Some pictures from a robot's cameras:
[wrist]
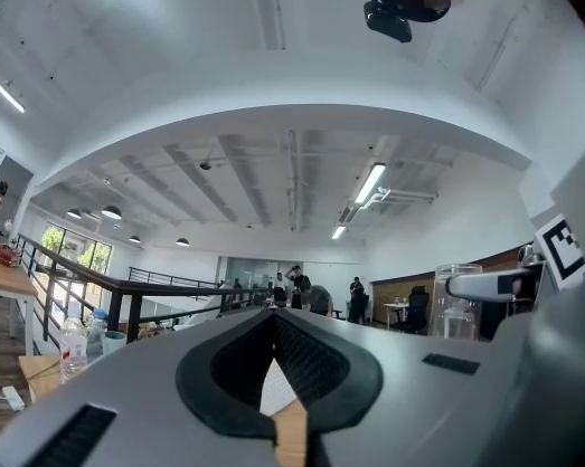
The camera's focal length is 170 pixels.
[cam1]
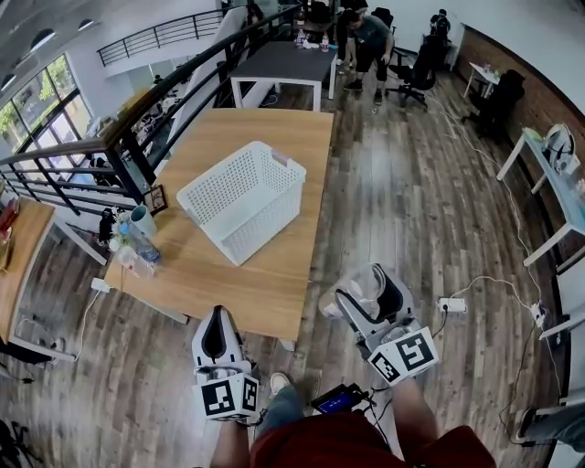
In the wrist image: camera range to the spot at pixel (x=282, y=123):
1.02 meters
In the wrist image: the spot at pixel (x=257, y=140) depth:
2.79 meters
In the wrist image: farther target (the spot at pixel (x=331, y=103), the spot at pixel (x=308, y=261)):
the spot at pixel (x=308, y=261)
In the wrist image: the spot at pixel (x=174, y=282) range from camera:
5.69 meters
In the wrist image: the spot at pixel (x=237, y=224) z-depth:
6.53 meters
